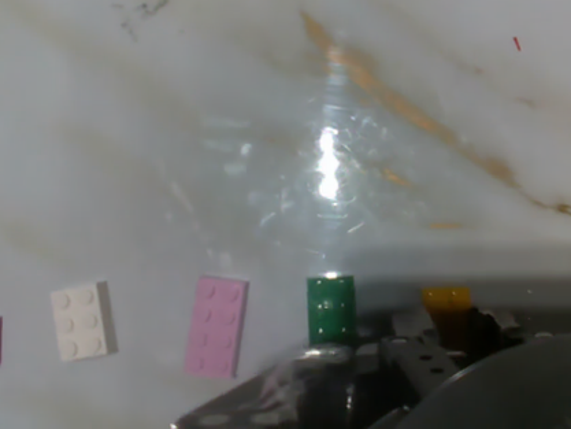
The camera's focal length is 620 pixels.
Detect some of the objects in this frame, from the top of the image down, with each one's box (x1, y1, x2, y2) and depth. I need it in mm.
- pink lego brick: [185, 277, 248, 378]; 208 mm
- green lego brick: [307, 277, 357, 345]; 208 mm
- white lego brick: [51, 282, 115, 362]; 209 mm

